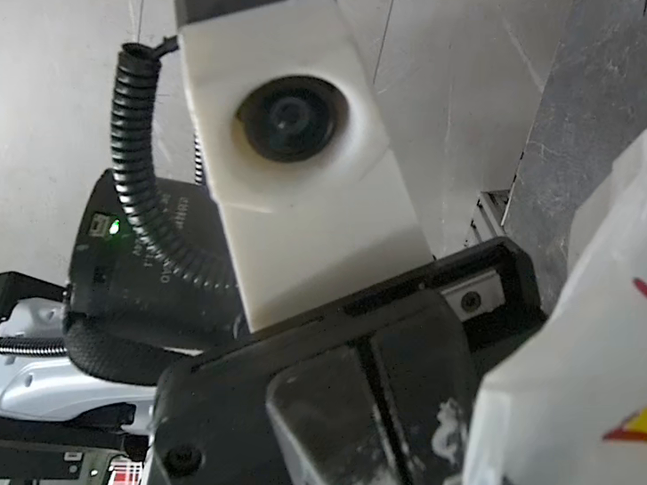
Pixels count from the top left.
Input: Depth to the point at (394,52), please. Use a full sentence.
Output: Looking through the camera, the point at (394,52) is about 673 millimetres away.
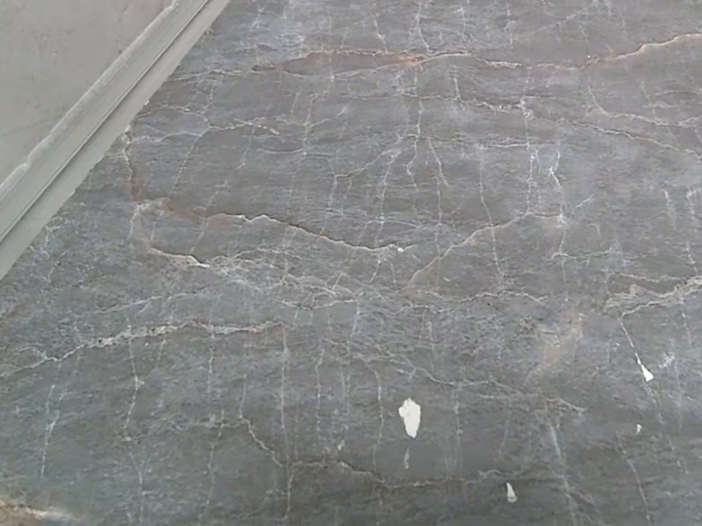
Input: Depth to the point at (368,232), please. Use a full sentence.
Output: Looking through the camera, the point at (368,232) is about 215 millimetres away.
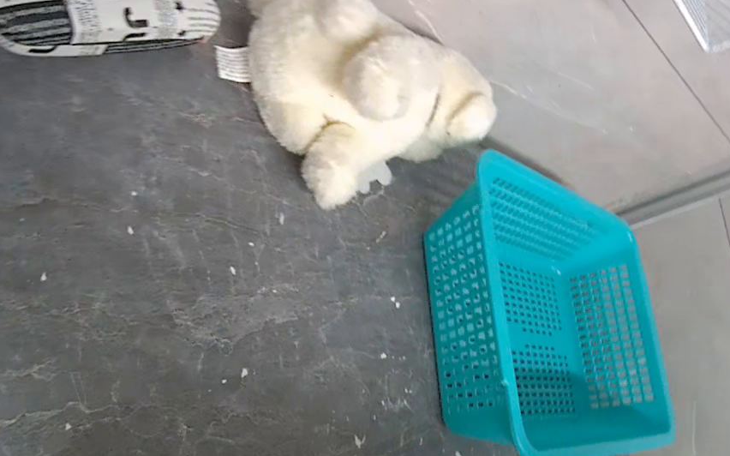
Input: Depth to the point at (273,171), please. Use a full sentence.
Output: Looking through the camera, the point at (273,171) is about 482 millimetres away.
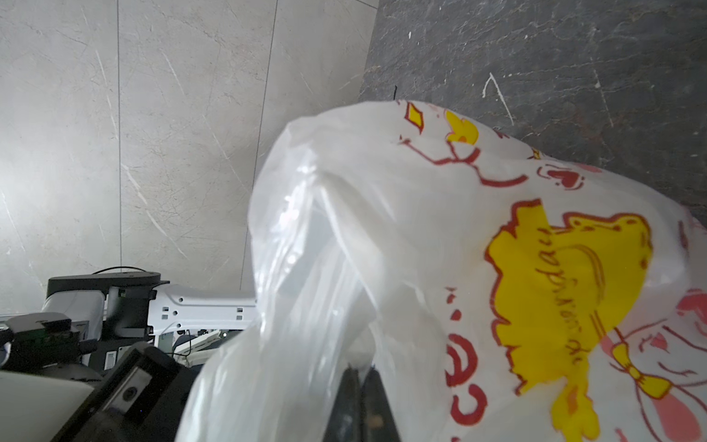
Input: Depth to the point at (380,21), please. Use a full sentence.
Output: Looking through the camera, the point at (380,21) is about 565 millimetres away.
